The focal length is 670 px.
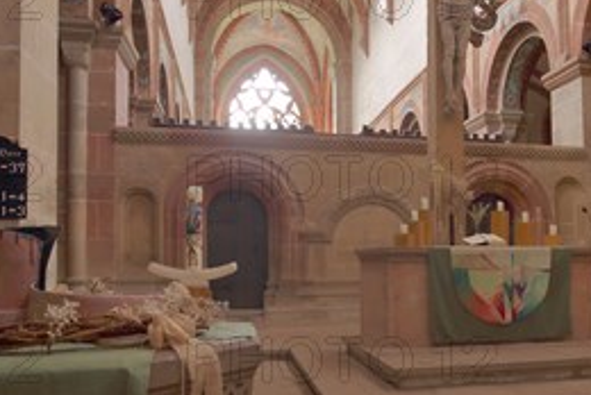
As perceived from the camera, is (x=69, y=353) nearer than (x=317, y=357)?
Yes

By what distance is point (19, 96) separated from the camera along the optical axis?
5.84 m

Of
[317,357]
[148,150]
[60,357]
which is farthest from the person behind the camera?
[148,150]

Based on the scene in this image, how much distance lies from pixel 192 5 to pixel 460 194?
22011mm

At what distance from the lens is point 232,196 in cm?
1085

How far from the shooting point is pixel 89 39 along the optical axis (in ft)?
32.4

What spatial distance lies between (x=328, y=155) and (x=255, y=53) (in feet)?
94.6

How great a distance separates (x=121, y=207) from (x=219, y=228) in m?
1.47

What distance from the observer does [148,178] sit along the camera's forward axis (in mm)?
10274

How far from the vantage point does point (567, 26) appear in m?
11.7

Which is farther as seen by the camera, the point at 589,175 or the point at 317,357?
the point at 589,175

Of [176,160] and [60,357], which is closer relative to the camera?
[60,357]

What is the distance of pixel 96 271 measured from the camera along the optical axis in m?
10.1

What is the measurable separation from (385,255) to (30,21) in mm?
3534

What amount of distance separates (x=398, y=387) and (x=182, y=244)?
586 centimetres

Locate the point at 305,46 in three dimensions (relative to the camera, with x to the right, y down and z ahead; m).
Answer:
(0.74, -8.06, 37.08)

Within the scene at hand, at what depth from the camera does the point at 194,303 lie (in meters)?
2.00

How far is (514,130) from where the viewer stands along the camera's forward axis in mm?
14526

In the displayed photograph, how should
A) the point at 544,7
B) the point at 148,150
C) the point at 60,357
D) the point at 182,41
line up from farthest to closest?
the point at 182,41, the point at 544,7, the point at 148,150, the point at 60,357

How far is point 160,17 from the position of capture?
16705 mm

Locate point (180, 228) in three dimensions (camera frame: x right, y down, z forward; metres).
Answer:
(-1.60, 0.47, 10.15)

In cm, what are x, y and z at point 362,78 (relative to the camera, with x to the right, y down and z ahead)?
(285, -486, 2778)

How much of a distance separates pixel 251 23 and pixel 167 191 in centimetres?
2697
